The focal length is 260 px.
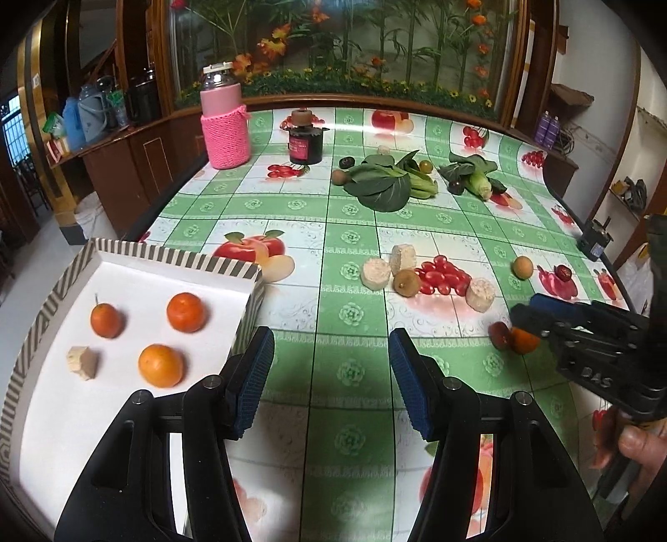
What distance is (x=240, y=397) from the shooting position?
2.84 inches

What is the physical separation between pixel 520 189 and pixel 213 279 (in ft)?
1.945

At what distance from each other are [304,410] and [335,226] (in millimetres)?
200

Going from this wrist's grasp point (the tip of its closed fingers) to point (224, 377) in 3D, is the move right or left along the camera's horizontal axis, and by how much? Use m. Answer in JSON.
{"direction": "left", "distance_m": 0.037}

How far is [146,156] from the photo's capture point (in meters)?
0.982

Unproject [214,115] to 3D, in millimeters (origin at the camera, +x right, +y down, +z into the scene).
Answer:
(-182, -246, 319)

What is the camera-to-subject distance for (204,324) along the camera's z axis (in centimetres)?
19.2

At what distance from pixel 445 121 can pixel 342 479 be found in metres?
0.609

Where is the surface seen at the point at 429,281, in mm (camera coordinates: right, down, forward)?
(98, 8, 240)

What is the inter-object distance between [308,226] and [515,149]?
55.6 cm

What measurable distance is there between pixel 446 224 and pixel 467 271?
0.270 feet

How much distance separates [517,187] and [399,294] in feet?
1.474

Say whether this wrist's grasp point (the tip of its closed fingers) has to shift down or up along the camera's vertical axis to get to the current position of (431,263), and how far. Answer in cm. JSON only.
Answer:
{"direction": "up", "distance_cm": 4.5}

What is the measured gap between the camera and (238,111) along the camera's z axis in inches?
12.96

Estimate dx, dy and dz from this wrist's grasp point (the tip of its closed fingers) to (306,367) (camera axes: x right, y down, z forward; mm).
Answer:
(-18, 35, 50)

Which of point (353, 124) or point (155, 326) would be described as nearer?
point (155, 326)

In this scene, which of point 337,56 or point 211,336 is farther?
point 337,56

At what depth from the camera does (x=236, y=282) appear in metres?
0.210

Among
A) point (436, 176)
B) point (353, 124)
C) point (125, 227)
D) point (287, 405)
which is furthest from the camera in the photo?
point (125, 227)

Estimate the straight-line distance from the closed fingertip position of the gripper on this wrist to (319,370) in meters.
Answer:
0.062

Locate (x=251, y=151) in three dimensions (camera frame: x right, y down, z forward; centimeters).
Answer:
(-15.5, -23.7, 44.8)

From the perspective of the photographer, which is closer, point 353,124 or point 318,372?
point 318,372

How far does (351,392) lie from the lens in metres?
0.168

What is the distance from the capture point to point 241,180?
0.363 m

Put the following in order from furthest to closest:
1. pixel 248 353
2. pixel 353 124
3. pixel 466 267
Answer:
1. pixel 353 124
2. pixel 466 267
3. pixel 248 353

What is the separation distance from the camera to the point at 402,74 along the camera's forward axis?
0.944 meters

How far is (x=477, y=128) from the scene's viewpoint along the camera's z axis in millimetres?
438
